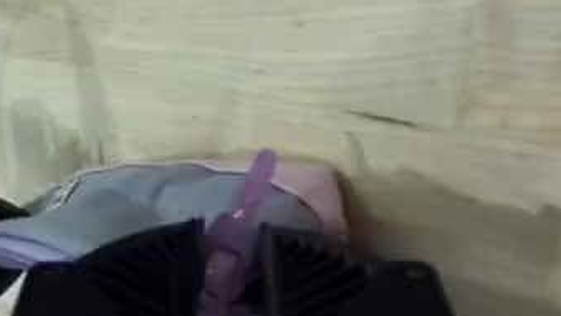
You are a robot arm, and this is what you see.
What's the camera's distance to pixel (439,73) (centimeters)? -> About 22.3 cm
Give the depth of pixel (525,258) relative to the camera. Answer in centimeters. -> About 20.8 cm
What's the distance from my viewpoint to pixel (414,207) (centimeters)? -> About 23.5 cm
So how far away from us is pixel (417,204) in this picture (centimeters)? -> About 23.3 cm
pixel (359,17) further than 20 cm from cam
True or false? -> True
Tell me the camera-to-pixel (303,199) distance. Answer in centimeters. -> About 23.0 cm
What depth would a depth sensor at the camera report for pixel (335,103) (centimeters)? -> About 25.5 cm
